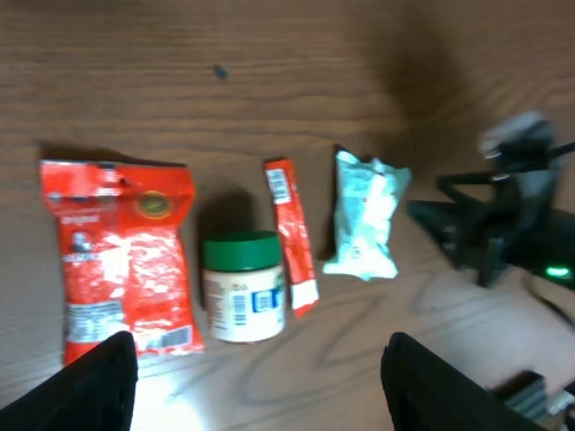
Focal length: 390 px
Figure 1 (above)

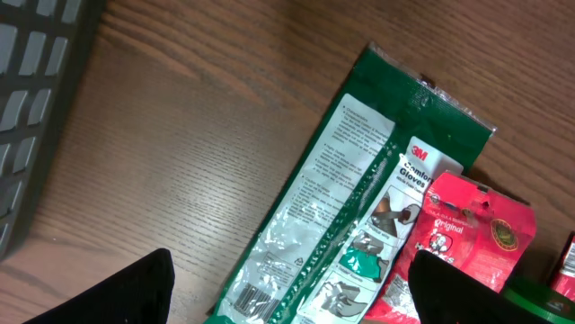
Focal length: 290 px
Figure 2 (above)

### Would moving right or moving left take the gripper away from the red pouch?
left

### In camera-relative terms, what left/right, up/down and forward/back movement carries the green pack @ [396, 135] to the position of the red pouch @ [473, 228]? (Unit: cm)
right by 6.6, down by 8.0 and back by 0.4

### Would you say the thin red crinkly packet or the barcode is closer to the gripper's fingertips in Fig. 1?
thin red crinkly packet

